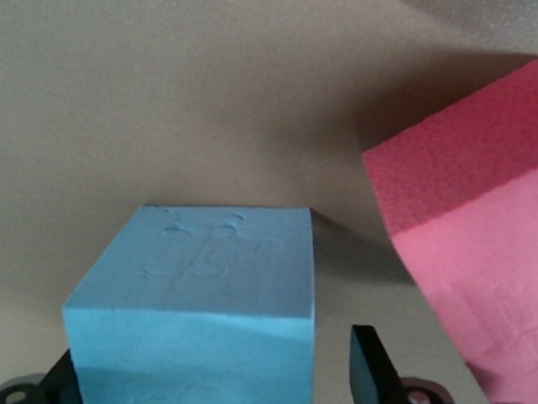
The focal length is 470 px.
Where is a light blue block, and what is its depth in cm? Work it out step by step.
Pixel: (190, 320)
Edges: (68, 335), (313, 335)
Apparent span = 313 - 68 = 245 px
Actual span ≈ 6.0 cm
Depth = focal length * actual span / apparent span = 470 * 6.0 / 245 = 11.5 cm
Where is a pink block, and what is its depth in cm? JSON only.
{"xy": [509, 195], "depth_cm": 9.2}
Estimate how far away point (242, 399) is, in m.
0.12
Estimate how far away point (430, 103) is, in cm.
14.4
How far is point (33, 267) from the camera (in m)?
0.18
